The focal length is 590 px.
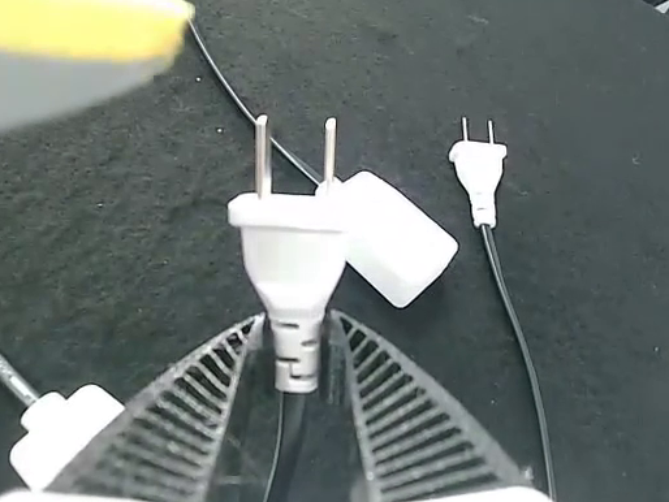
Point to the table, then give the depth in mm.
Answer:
[81, 215], 207 mm

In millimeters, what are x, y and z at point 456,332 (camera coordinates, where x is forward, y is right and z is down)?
(224, 46, 31)

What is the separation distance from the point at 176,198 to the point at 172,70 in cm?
6.3

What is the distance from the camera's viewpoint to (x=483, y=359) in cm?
22.2

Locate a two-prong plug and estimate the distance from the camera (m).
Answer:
[293,249], 0.109 m

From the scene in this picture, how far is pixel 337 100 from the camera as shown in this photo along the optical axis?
26.4cm

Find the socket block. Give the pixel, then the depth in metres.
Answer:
(396,239), 0.213 metres

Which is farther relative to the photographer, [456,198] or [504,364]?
[456,198]

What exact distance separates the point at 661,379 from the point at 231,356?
7.86 inches

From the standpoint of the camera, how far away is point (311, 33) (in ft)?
0.92

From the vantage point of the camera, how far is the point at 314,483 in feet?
0.61

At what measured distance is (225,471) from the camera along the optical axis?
0.09m

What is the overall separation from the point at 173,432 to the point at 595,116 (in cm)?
28.2

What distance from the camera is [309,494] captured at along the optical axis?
0.18 meters

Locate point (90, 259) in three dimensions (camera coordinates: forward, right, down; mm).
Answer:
(201, -83, 3)

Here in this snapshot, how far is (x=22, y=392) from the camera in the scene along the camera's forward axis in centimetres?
17.8

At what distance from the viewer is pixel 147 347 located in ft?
0.63

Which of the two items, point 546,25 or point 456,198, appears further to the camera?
point 546,25

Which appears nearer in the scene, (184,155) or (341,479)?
(341,479)

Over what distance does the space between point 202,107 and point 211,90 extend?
1.0 centimetres
